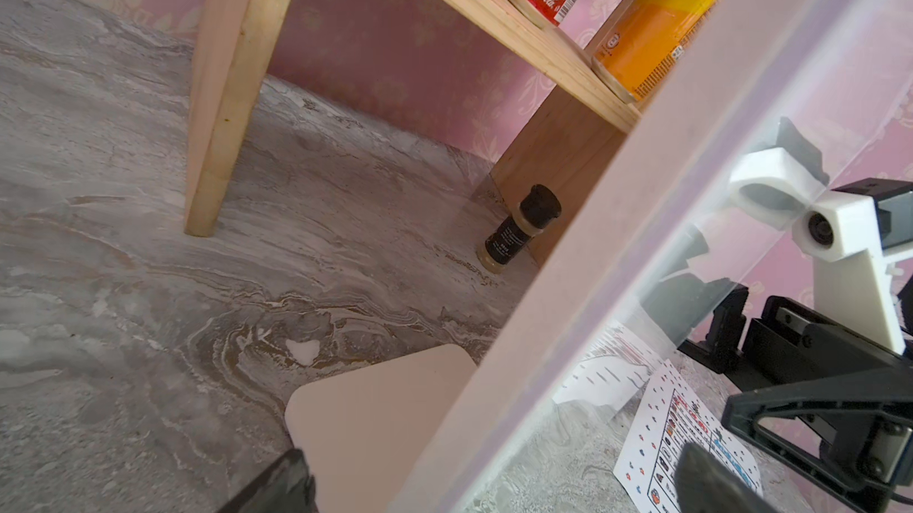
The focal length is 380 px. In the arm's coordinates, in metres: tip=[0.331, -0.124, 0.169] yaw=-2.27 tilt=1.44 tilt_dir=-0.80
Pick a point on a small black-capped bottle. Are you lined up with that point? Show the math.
Small black-capped bottle: at (537, 210)
Spot straight below the gripper: below the picture
Offset right in the picture ≈ 0.101 m
Offset up in the picture ≈ 0.296 m
Picture right, in the arm's axes = (cos(yaw), sin(yaw)) = (cos(-2.27), sin(-2.27)) = (-0.644, -0.765)
Picture up, in the arm's axes = (-sin(yaw), cos(yaw)) = (0.765, -0.644)
Move = offset right * picture right + offset up * picture up = 0.101 * (-0.644, -0.765) + 0.296 * (0.765, -0.644) = (0.161, -0.268) m
New position = tip + move = (0.331, -0.124) + (0.161, -0.268) = (0.492, -0.392) m
Distance to move = sqrt(0.161^2 + (-0.268)^2) = 0.313 m
Lined up (within 0.02 m)? 0.313 >= 0.02, so no
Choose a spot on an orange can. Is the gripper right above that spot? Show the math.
Orange can: at (652, 34)
Spot straight below the gripper: below the picture
Offset right in the picture ≈ 0.081 m
Offset up in the picture ≈ 0.316 m
Picture right, in the arm's axes = (cos(yaw), sin(yaw)) = (cos(-2.27), sin(-2.27)) = (-0.644, -0.765)
Picture up, in the arm's axes = (-sin(yaw), cos(yaw)) = (0.765, -0.644)
Move = offset right * picture right + offset up * picture up = 0.081 * (-0.644, -0.765) + 0.316 * (0.765, -0.644) = (0.190, -0.265) m
New position = tip + move = (0.331, -0.124) + (0.190, -0.265) = (0.521, -0.389) m
Distance to move = sqrt(0.190^2 + (-0.265)^2) = 0.326 m
Lined up (within 0.02 m)? 0.326 >= 0.02, so no
